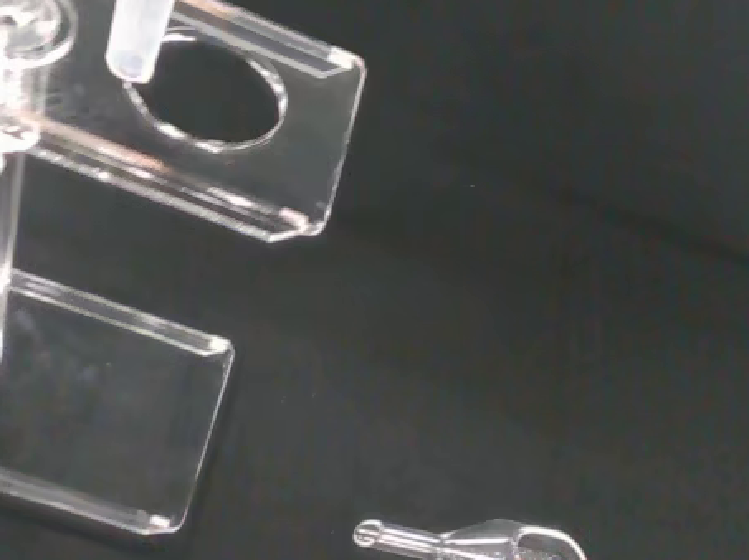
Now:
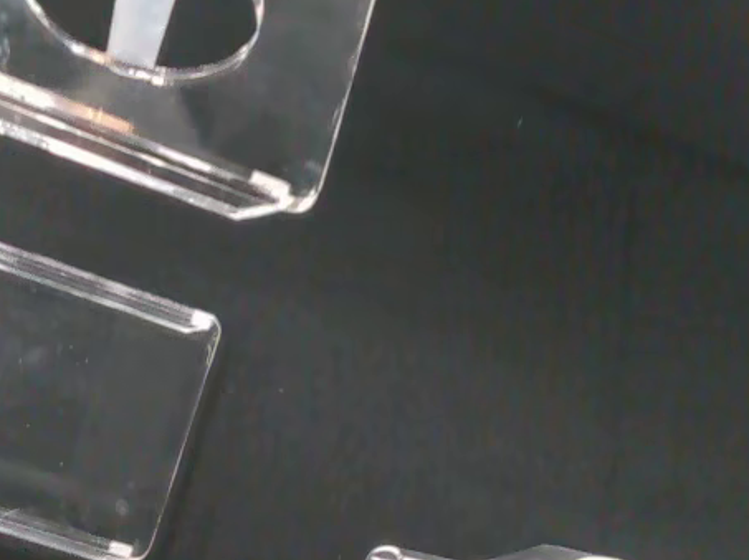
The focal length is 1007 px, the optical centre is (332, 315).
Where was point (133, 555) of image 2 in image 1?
[170, 526]
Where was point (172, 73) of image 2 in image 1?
[225, 145]
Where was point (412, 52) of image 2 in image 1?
[384, 132]
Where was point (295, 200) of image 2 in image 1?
[310, 227]
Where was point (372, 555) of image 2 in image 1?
[359, 528]
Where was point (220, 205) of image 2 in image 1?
[260, 232]
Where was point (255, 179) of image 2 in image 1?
[284, 213]
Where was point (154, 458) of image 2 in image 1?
[183, 453]
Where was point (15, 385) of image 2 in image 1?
[72, 395]
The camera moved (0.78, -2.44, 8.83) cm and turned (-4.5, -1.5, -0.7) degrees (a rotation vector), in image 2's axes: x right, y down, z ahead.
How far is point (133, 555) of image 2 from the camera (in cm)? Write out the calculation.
Same point in image 1: (170, 526)
Lens distortion: small
With the camera's turn undone = (170, 526) rotated by (4.5, 1.5, 0.7) degrees = (197, 442)
Disparity in y = 442 − 555 = -113 px
Pixels from centre = 442 − 315 = 127 px
Depth = (focal length × move down − pixels from centre × move ahead) / disparity = (1007 × (-2.44) − 127 × 8.83) / (-113) = (-2457.08 − 1121.41) / (-113) = -3578.49 / (-113) = 31.7 cm
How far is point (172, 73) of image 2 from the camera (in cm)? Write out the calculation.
Same point in image 1: (225, 145)
Lens distortion: small
With the camera's turn undone = (225, 145) rotated by (4.5, 1.5, 0.7) degrees = (253, 62)
Disparity in x = 253 − 172 = 81 px
Pixels from centre = 253 − 332 = -79 px
Depth = (focal length × move right − pixels from centre × move ahead) / disparity = (1007 × 0.78 − (-79) × 8.83) / 81 = (785.46 − (-697.57)) / 81 = 1483.03 / 81 = 18.3 cm
